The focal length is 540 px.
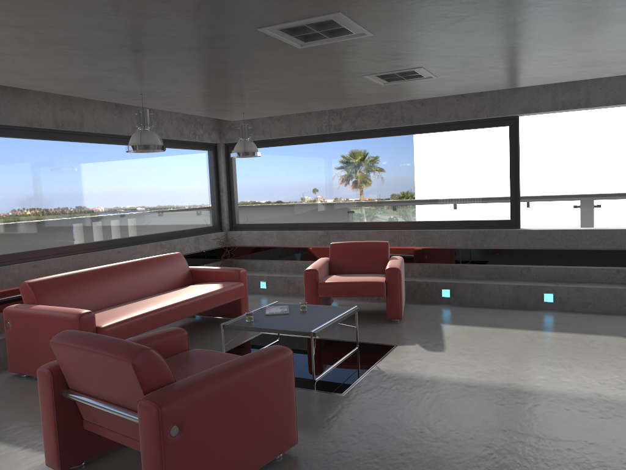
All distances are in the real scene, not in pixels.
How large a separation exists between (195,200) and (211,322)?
2.57m

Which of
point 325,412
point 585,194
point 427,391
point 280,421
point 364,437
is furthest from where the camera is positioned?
point 585,194

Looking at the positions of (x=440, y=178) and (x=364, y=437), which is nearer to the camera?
(x=364, y=437)

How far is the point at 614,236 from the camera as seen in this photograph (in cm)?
667

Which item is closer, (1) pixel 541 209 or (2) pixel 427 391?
(2) pixel 427 391

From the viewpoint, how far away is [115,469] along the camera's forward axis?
129 inches

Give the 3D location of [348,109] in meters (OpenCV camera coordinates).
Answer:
(0.52, -1.87, 8.06)

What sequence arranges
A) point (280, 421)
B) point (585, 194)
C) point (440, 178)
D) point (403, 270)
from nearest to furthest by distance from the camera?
1. point (280, 421)
2. point (403, 270)
3. point (440, 178)
4. point (585, 194)

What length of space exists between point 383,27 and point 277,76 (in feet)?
5.08

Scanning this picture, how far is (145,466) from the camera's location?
104 inches

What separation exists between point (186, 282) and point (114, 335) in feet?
6.95

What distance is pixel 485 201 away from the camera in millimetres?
7493

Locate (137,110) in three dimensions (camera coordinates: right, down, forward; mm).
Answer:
(-1722, -1223, 5331)

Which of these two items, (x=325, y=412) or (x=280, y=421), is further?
(x=325, y=412)

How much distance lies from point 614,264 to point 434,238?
2.25 metres

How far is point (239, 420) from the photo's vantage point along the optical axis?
2.96m

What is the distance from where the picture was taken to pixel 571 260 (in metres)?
6.91

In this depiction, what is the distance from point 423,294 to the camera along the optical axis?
292 inches

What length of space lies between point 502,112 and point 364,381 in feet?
14.2

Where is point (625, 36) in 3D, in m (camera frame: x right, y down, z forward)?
(2.29, -1.46, 3.99)

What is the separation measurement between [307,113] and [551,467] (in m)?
6.33

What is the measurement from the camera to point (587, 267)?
684 centimetres

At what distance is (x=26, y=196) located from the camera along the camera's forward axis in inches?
240
